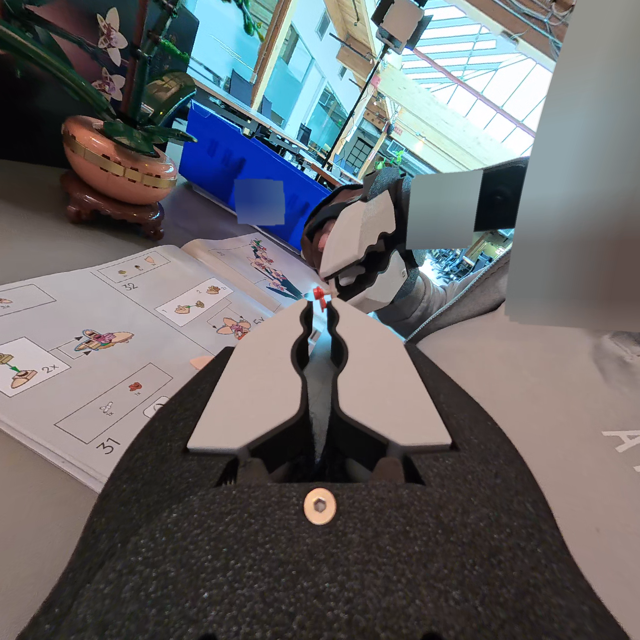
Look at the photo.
Of the point at (14, 529) and the point at (438, 35), the shallower in depth is the point at (14, 529).
Of the point at (19, 333) and the point at (480, 146), the shallower in depth is the point at (19, 333).
Of the point at (109, 328) and the point at (628, 493), the shallower in depth is the point at (628, 493).
Measured from the camera, the point at (622, 380) is 14 cm away.
Taking depth into account, the point at (14, 529) and the point at (628, 493) are 24 cm apart.
